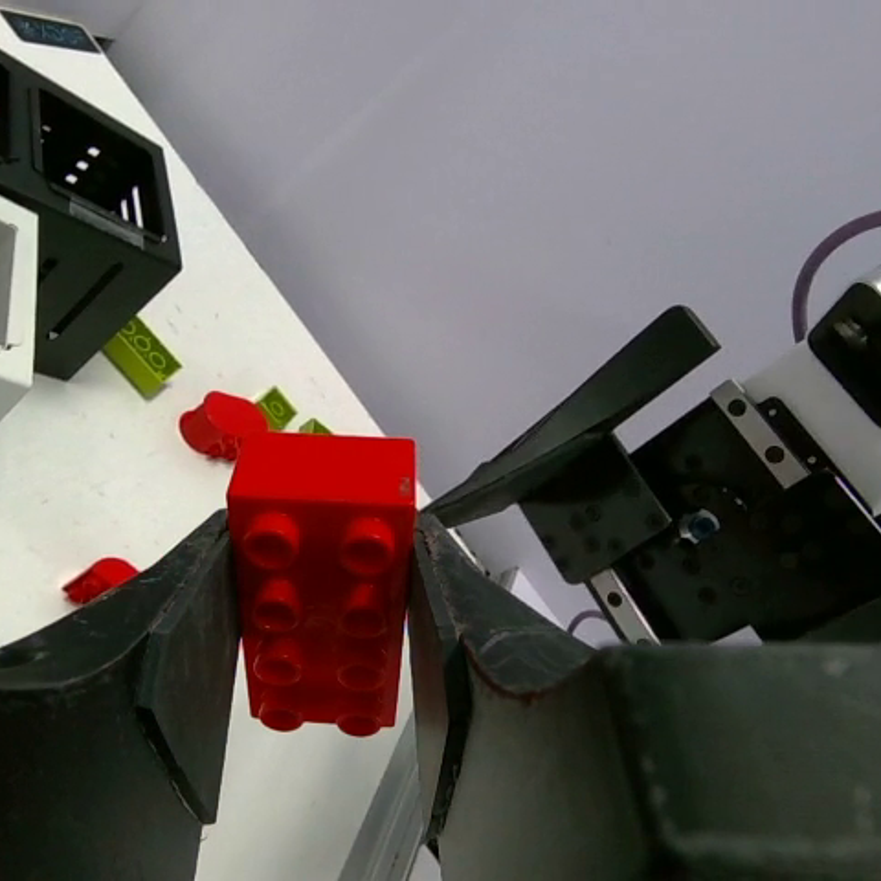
Question: Looking at a see-through print of this image from behind, is the red lego at 318,503 to the left or right of the green lego at 134,349?
Answer: left

Question: In the picture, if the red lego at 318,503 slid a little to the left, would the sideways gap between the red lego at 318,503 and the green lego at 134,349 widen?
Answer: no

Question: If this photo were converted to a disparity image with closer points shown lighter, which would be lighter, the green lego at 134,349 or the red lego at 318,503?
Answer: the red lego

